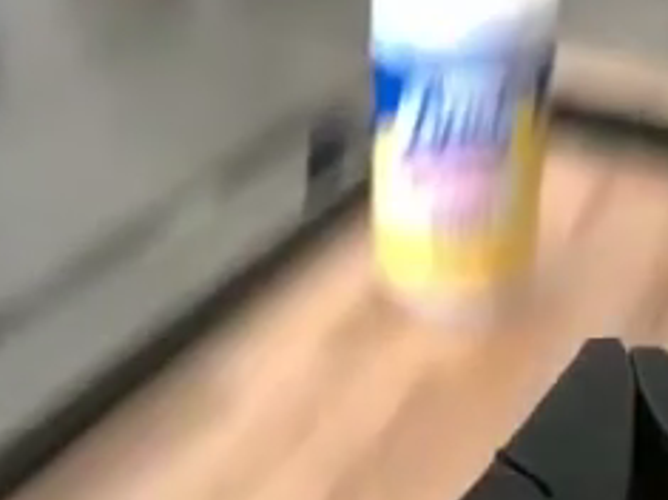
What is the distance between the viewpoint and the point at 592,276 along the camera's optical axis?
49.5 centimetres

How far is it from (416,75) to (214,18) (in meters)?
2.61

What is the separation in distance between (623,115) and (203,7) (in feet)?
8.32

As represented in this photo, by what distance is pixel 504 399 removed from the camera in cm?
43.4

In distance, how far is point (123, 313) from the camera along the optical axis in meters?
1.84

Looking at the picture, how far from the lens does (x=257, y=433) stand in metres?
0.44

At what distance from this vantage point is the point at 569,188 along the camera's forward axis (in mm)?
564

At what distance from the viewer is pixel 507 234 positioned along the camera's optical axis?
451 mm

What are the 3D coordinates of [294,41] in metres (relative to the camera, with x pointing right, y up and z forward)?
(-0.106, 0.608, 2.754)

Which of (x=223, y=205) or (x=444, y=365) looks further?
(x=223, y=205)

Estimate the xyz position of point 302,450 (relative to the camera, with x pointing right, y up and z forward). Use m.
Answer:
(-0.012, -0.089, 0.425)

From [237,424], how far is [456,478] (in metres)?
0.10

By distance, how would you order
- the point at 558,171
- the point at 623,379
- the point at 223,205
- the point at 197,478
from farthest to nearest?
the point at 223,205
the point at 558,171
the point at 197,478
the point at 623,379

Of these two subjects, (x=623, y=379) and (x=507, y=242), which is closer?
(x=623, y=379)

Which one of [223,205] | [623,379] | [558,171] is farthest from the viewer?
[223,205]

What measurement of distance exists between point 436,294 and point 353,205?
4.54 inches

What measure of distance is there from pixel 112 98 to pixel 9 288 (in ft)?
2.51

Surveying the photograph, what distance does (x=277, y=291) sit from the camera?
0.52 metres

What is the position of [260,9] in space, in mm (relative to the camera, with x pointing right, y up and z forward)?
(-218, 749, 2968)

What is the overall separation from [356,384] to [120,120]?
2097 mm

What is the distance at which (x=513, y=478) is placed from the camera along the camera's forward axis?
0.07 meters

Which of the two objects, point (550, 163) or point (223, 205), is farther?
point (223, 205)

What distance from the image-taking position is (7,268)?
1991 millimetres
